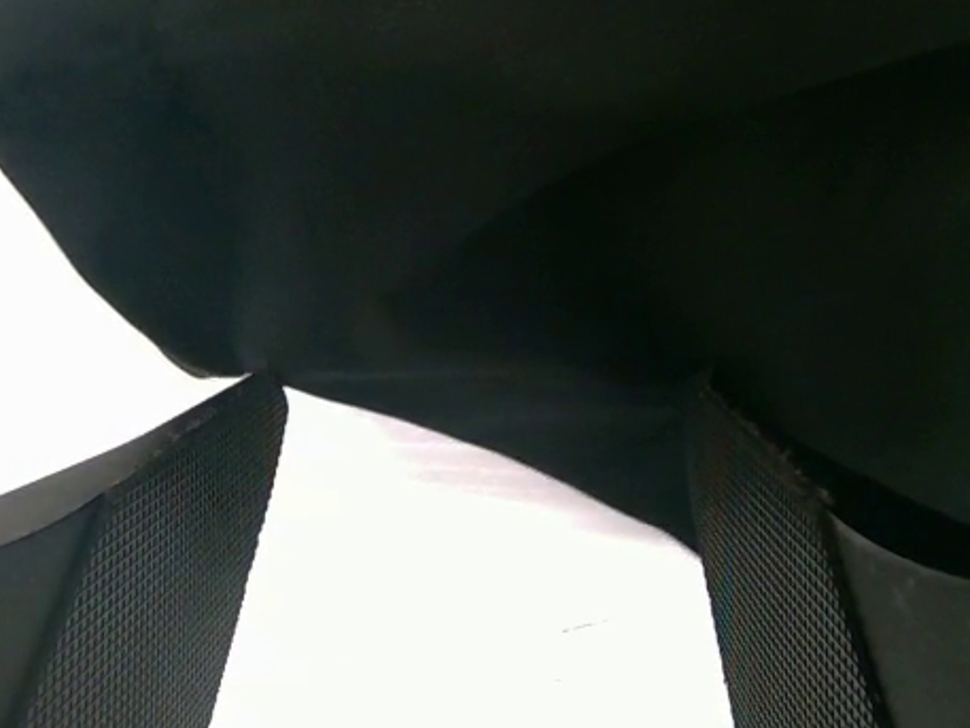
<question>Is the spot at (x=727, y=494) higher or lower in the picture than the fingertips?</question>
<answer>Lower</answer>
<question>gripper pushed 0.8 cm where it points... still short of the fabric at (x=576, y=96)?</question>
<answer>Yes</answer>
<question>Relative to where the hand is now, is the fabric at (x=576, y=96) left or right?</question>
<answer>right</answer>
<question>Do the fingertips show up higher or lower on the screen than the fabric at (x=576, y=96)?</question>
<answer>Lower</answer>
